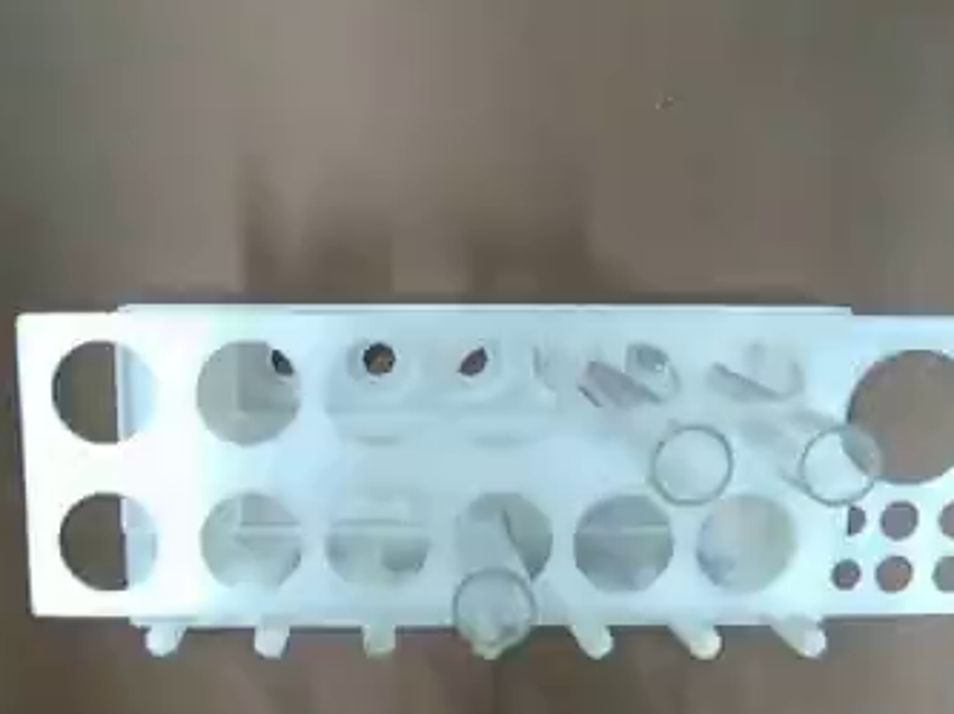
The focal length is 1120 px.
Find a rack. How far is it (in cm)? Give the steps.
Pixel: (554, 463)
Edges: (518, 305), (518, 643)
Span in pixels = 643 - 305 = 338 px
Actual span ≈ 7.7 cm
Depth = focal length * actual span / span in pixels = 1120 * 7.7 / 338 = 25.5 cm
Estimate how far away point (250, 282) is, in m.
0.334
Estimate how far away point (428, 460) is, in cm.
24.8
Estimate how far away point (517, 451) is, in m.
0.248
